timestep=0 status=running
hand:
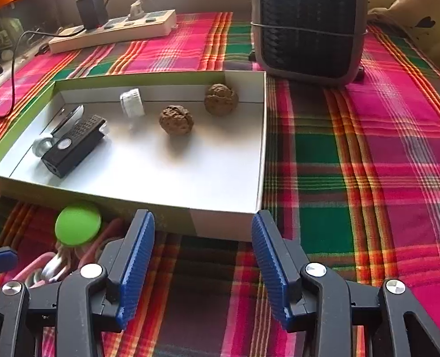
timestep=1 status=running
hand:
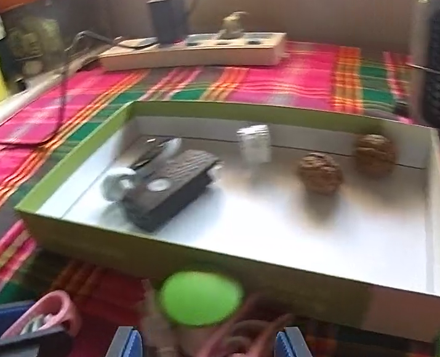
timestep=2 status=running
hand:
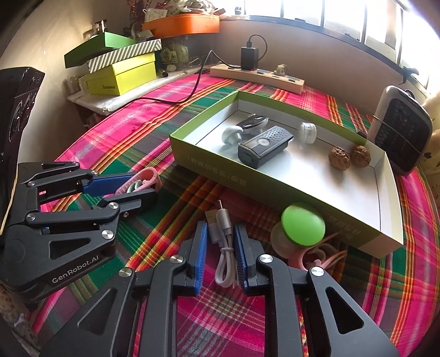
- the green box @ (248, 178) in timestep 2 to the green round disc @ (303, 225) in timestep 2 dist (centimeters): 5
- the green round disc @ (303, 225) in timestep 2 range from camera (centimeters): 10
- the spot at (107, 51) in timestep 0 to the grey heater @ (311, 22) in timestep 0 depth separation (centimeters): 17
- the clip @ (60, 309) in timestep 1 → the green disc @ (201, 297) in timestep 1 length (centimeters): 8
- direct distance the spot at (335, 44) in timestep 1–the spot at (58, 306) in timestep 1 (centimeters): 50
